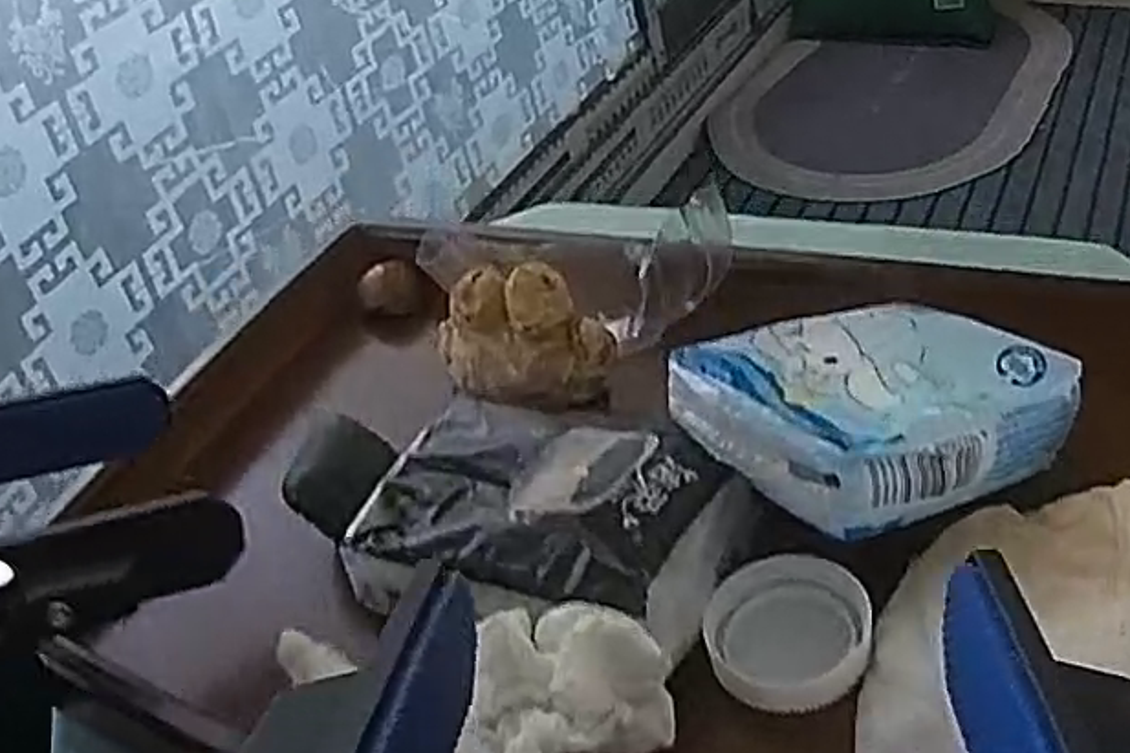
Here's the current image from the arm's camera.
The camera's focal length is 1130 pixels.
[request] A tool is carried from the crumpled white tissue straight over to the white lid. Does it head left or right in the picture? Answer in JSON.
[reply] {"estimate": "right"}
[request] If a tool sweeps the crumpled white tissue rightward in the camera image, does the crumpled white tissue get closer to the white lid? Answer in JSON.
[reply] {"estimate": "yes"}
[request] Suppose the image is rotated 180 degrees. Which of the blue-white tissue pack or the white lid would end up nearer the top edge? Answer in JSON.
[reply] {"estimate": "the white lid"}
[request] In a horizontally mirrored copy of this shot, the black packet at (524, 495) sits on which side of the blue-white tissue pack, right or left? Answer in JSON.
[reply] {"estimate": "right"}
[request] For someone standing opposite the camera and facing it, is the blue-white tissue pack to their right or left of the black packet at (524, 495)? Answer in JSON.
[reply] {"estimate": "left"}
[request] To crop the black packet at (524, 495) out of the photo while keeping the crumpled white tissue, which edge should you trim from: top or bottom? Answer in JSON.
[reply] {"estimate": "top"}
